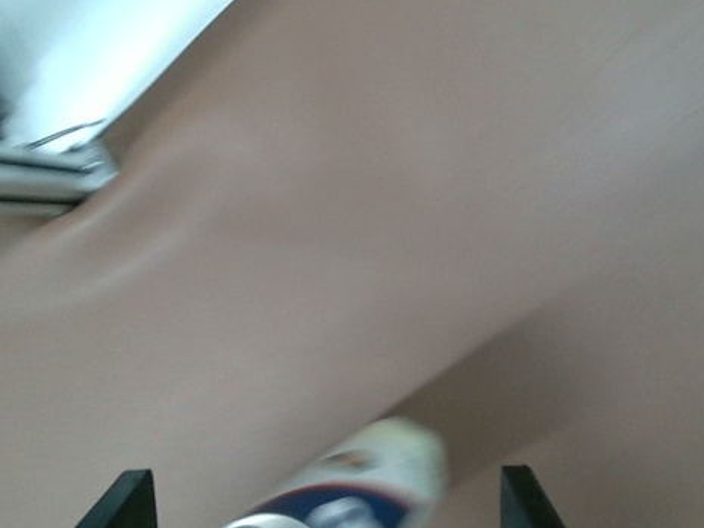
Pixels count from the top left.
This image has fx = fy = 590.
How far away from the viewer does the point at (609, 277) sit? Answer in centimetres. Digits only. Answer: 40.1
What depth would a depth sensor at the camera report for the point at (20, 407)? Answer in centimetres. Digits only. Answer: 55.3
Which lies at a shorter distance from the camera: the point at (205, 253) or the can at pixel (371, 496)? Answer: can at pixel (371, 496)
